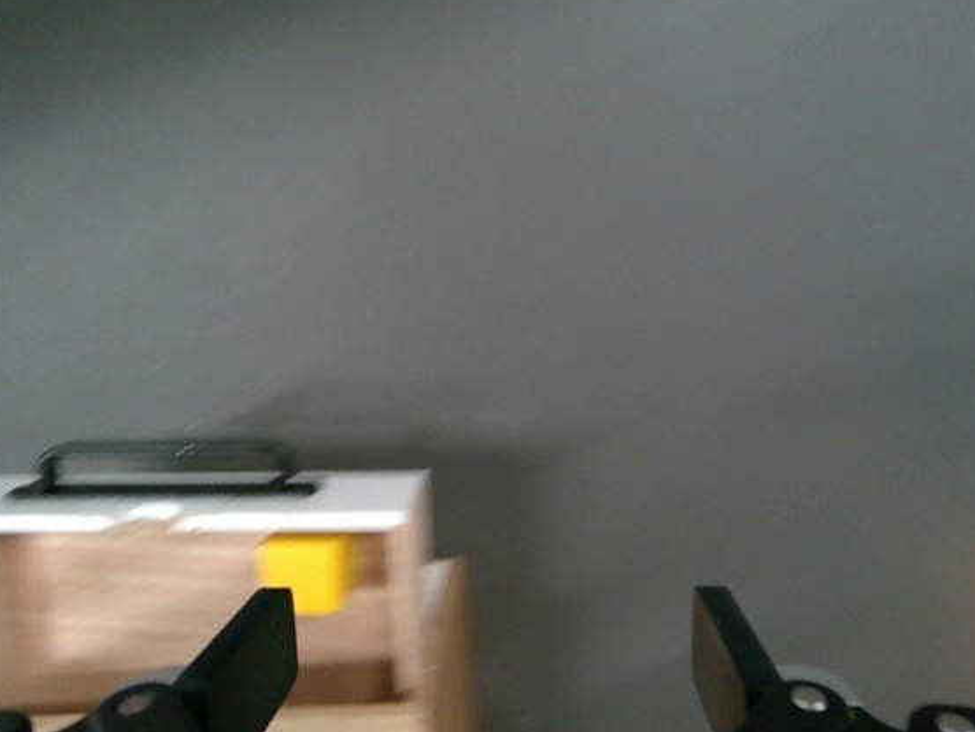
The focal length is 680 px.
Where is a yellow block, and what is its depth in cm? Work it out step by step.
Location: (313, 566)
Edge pixels: (260, 574), (351, 574)
Size in pixels = 351 - 260 = 91 px
Real size: about 6.0 cm
Depth = focal length * real size / size in pixels = 680 * 6.0 / 91 = 44.8 cm
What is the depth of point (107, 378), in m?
0.58
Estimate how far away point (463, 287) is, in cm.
56.8
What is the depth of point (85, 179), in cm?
54.7
